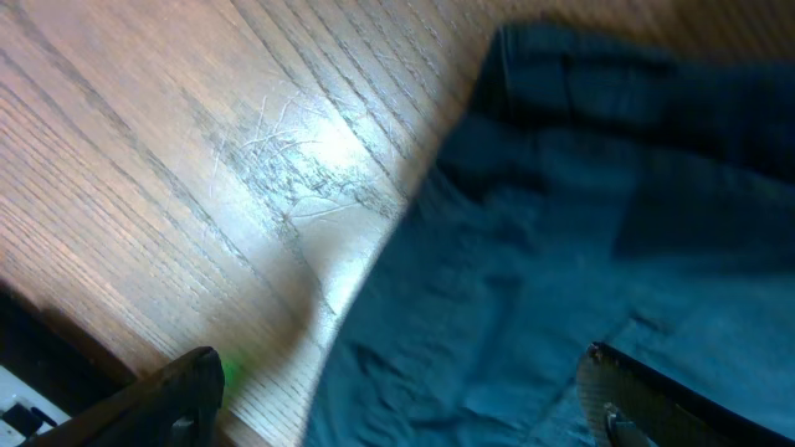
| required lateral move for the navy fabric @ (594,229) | right |
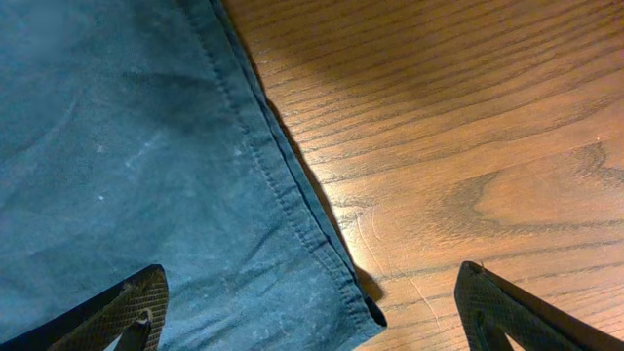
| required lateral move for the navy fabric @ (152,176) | left |
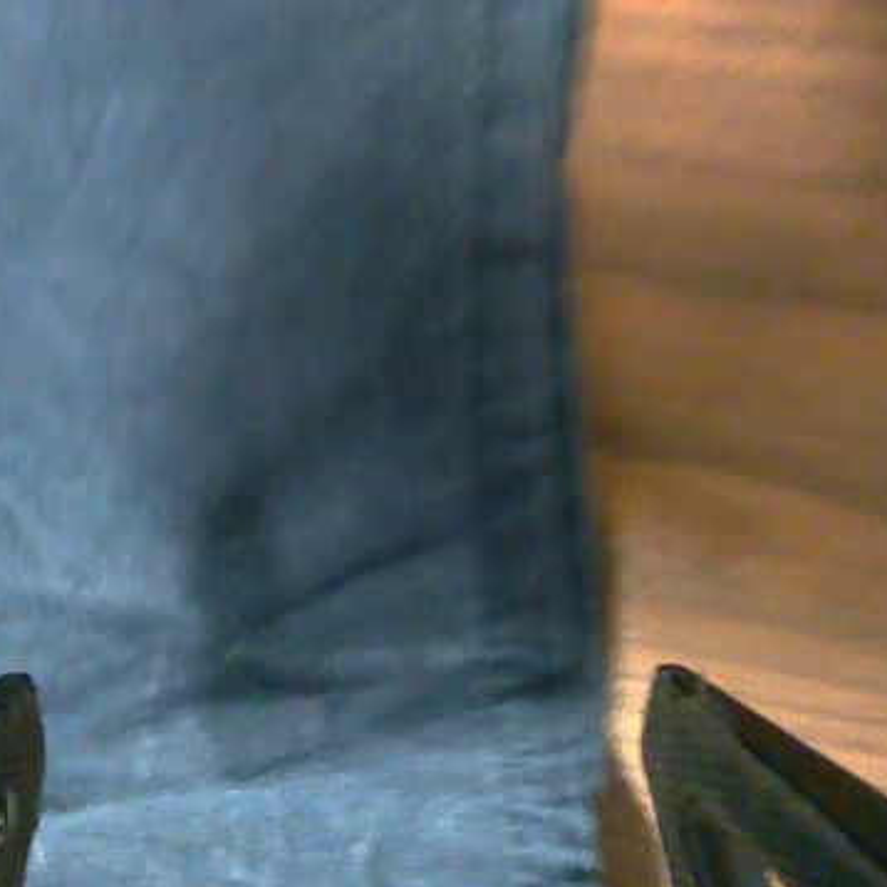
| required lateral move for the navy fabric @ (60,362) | left |
